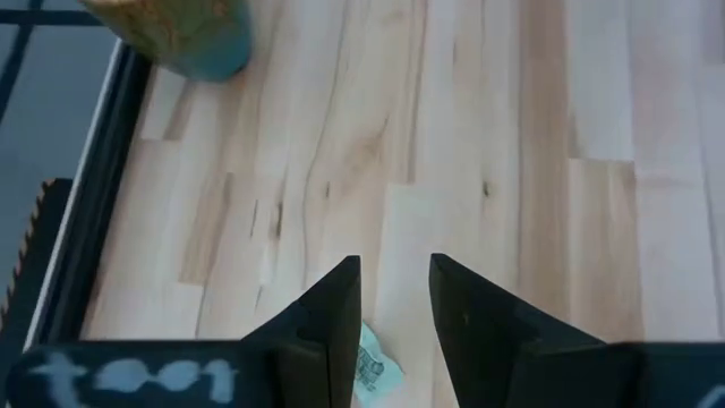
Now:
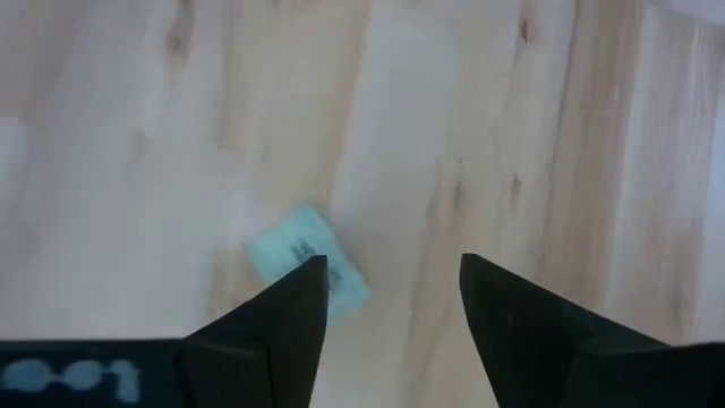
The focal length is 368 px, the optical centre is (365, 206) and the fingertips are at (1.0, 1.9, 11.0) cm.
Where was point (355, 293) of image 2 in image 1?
[395, 378]
